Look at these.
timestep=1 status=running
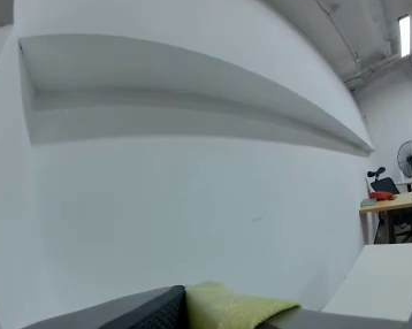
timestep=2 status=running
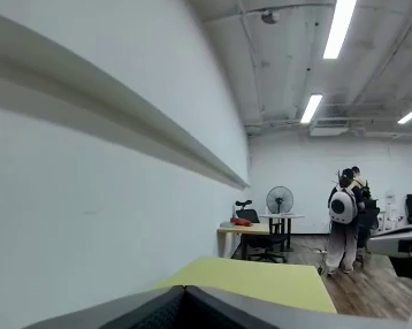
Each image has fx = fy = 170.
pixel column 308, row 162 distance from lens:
486 cm
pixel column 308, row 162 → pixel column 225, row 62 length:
377 cm
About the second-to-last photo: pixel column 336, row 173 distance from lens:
123 cm
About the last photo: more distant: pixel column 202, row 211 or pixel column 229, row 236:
pixel column 229, row 236
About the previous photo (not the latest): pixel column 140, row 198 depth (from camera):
36 cm
